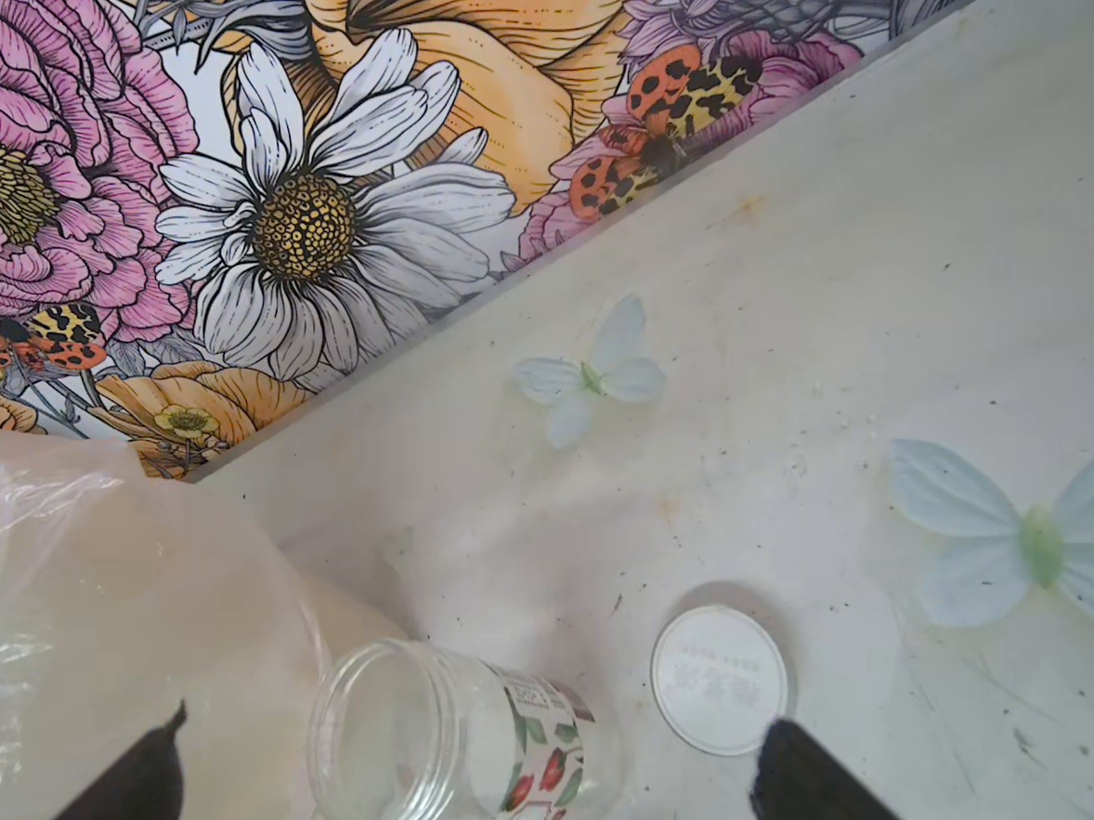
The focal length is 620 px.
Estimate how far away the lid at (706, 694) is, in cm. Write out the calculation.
Actual size ≈ 6.5 cm
Opposite edges: (679, 734), (757, 623)
Size in the image = √((757 - 679)² + (734 - 623)²) = 136 px
Distance from the camera = focal length × actual size / size in the image = 620 × 6.5 / 136 = 29.6 cm
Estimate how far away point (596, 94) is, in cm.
45.4
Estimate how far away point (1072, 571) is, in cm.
25.6
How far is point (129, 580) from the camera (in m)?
0.231
